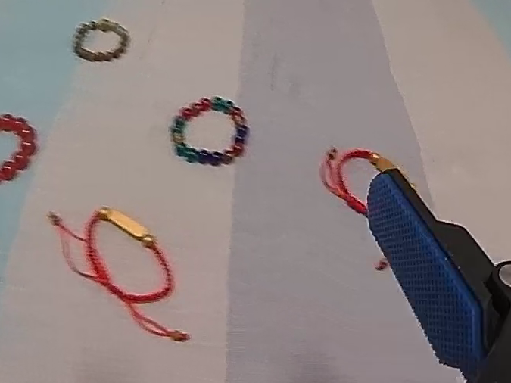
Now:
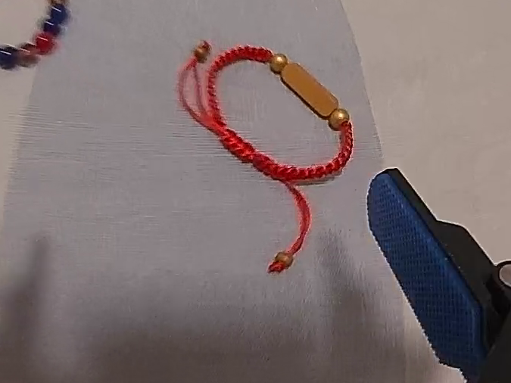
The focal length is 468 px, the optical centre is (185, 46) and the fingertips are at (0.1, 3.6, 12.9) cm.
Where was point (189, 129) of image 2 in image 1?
[330, 198]
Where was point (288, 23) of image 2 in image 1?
[379, 132]
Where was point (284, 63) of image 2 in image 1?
[378, 158]
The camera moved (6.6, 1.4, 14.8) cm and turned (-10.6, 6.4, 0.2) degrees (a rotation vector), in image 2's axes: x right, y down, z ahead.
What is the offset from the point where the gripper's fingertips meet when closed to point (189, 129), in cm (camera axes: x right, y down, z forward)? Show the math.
Same point in image 1: (330, 198)
Lens distortion: too large to triangulate
Estimated depth: about 18.7 cm
Right of the camera = (x - centre x) * depth / focal length = (189 - 185) * 18.7 / 468 = 0.2 cm
Down from the camera = (y - centre y) * depth / focal length = (129 - 46) * 18.7 / 468 = 3.3 cm
From the fingertips = (right, down, depth) - fingertips = (0.2, 3.3, 18.7) - (0.1, 3.6, 12.9) = (0.1, -0.3, 5.8) cm
Would closing now pinch that exact spot? no
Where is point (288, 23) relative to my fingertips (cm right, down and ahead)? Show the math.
Same point in image 1: (379, 132)
Lens distortion: too large to triangulate
Estimated depth: about 22.5 cm
Right of the camera = (x - centre x) * depth / focal length = (288 - 185) * 22.5 / 468 = 5.0 cm
Down from the camera = (y - centre y) * depth / focal length = (23 - 46) * 22.5 / 468 = -1.1 cm
From the fingertips = (right, down, depth) - fingertips = (5.0, -1.1, 22.5) - (0.1, 3.6, 12.9) = (4.9, -4.7, 9.6) cm
Would closing now pinch that exact spot? no
